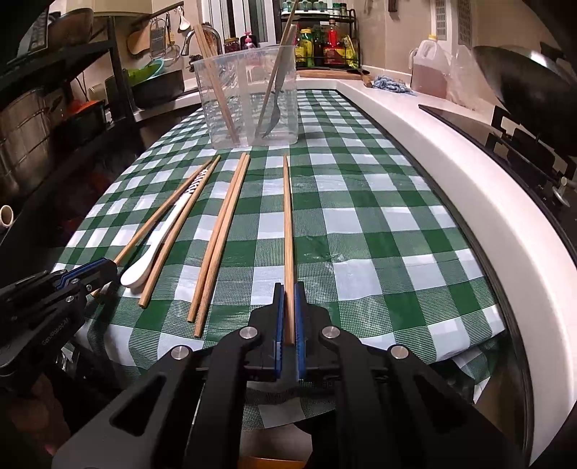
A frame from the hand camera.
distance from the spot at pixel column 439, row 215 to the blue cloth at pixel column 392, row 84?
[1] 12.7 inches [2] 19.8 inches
[2] 19.8 inches
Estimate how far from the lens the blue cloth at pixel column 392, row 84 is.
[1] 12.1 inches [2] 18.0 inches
[2] 18.0 inches
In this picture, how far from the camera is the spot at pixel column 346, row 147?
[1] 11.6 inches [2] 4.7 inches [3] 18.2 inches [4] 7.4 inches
[1] 11.6 inches
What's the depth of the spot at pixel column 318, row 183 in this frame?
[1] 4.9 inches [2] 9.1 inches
[2] 9.1 inches
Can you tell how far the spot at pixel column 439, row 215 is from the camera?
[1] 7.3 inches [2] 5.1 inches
[1] 7.3 inches
